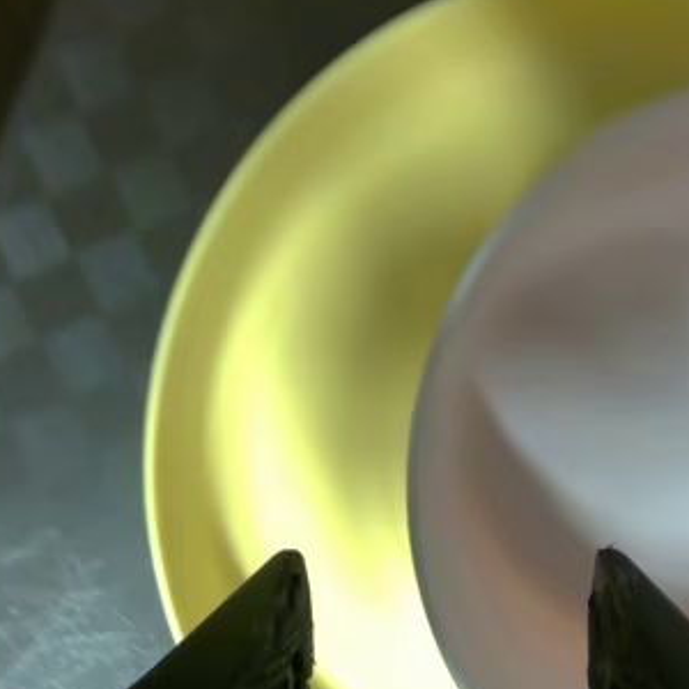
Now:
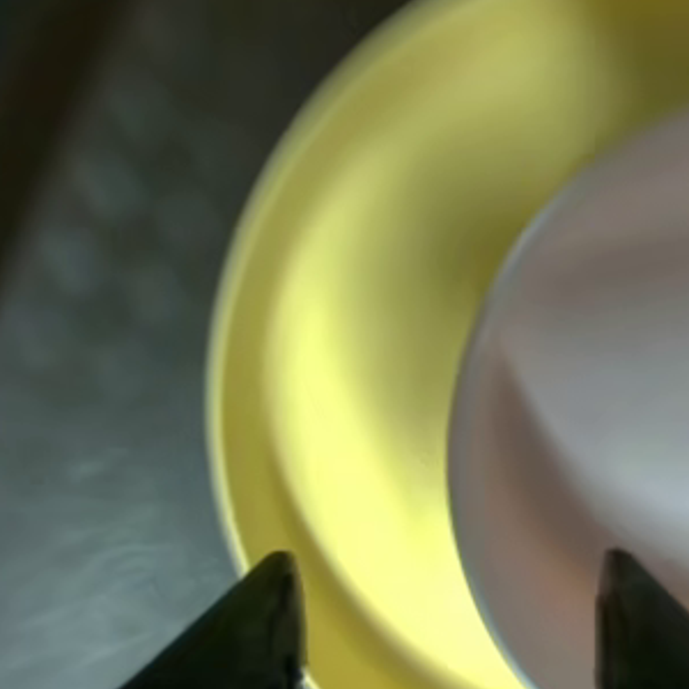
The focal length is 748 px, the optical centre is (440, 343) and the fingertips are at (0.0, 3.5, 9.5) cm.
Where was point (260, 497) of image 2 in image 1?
[195, 548]
